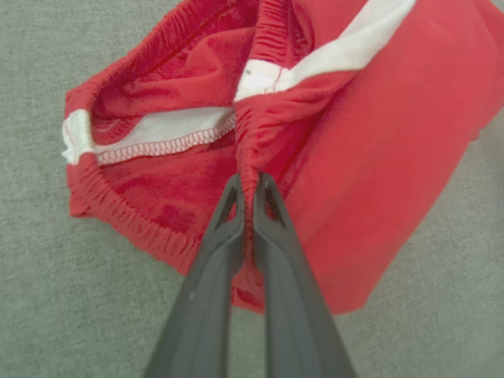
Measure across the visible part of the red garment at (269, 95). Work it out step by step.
Physical size: about 15.4 cm
Opposite edges: (162, 20), (429, 207)
Size in the image = sqrt((429 - 162)^2 + (207 - 20)^2) = 326 px
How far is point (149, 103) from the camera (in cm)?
14.1
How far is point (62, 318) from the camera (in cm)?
12.0
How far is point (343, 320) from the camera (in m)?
0.150
